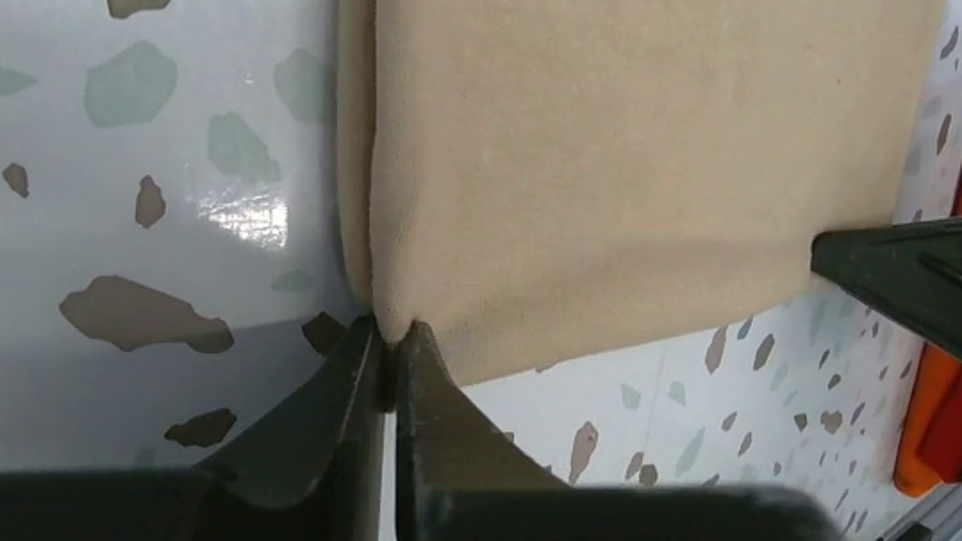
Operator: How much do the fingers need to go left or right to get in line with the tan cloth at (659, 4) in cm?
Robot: 6.6 centimeters to the right
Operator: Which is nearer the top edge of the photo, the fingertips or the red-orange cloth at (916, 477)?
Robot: the fingertips
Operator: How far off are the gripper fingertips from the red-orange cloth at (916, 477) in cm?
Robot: 43.5 centimeters
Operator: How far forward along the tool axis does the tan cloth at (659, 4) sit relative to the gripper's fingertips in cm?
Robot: 7.6 centimeters
